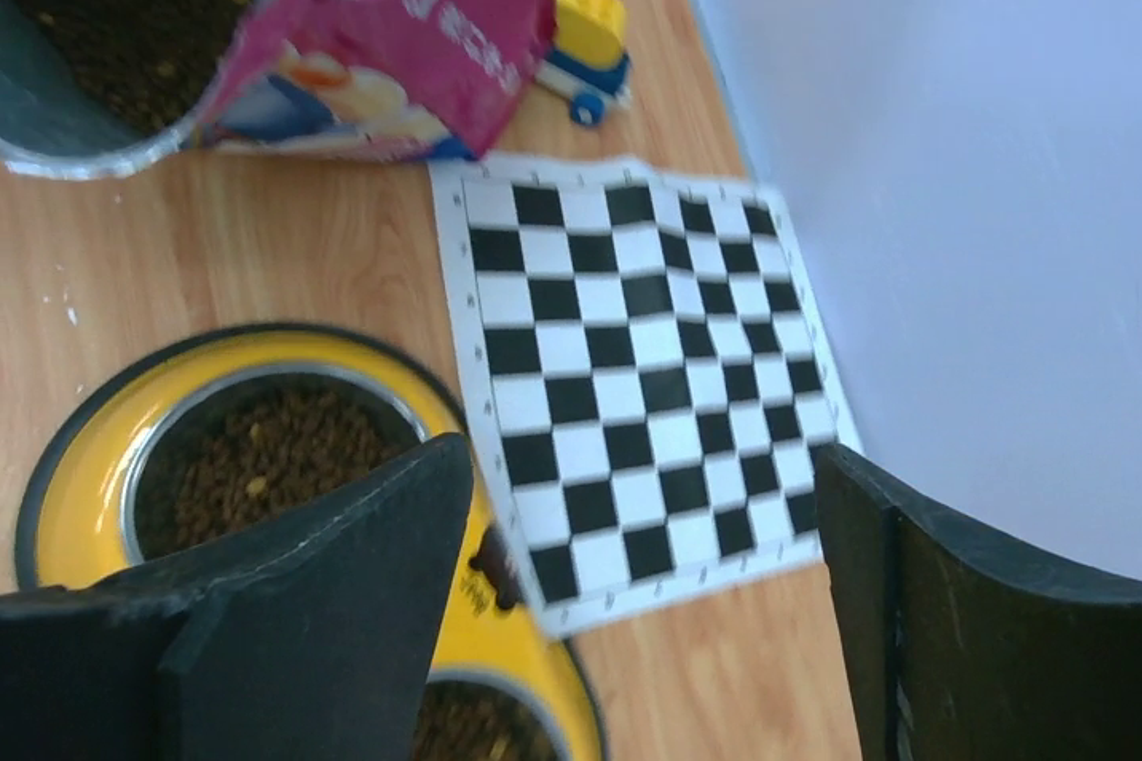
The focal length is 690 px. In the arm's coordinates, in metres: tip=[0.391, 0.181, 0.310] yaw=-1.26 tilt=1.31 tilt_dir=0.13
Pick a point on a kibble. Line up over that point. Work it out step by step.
Kibble: at (141, 43)
Going straight down, the gripper lands at: (365, 572)
Error right in the picture ≈ -0.159 m
Error up in the picture ≈ 0.247 m
Picture right, in the arm's axes = (cos(yaw), sin(yaw)) = (cos(-1.26), sin(-1.26)) = (0.306, -0.952)
Picture up, in the arm's axes = (-sin(yaw), cos(yaw)) = (0.952, 0.306)
Move = error right × picture right + error up × picture up = -0.159 × (0.306, -0.952) + 0.247 × (0.952, 0.306) = (0.186, 0.227) m
New position = tip + move = (0.391, 0.181) + (0.186, 0.227) = (0.577, 0.408) m
Length of the move = √(0.186² + 0.227²) = 0.293 m
Lined up already (within 0.02 m)? 0.293 ≥ 0.02, so no
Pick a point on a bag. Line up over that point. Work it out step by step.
Bag: at (380, 78)
Going straight down, the gripper lands at: (365, 572)
Error right in the picture ≈ -0.054 m (as if seen from straight overhead; perspective puts the point's pixel right of the landing spot)
Error up in the picture ≈ 0.213 m
Picture right, in the arm's axes = (cos(yaw), sin(yaw)) = (cos(-1.26), sin(-1.26)) = (0.306, -0.952)
Picture up, in the arm's axes = (-sin(yaw), cos(yaw)) = (0.952, 0.306)
Move = error right × picture right + error up × picture up = -0.054 × (0.306, -0.952) + 0.213 × (0.952, 0.306) = (0.186, 0.117) m
New position = tip + move = (0.391, 0.181) + (0.186, 0.117) = (0.577, 0.298) m
Length of the move = √(0.186² + 0.117²) = 0.220 m
Lined up already (within 0.02 m)? 0.220 ≥ 0.02, so no
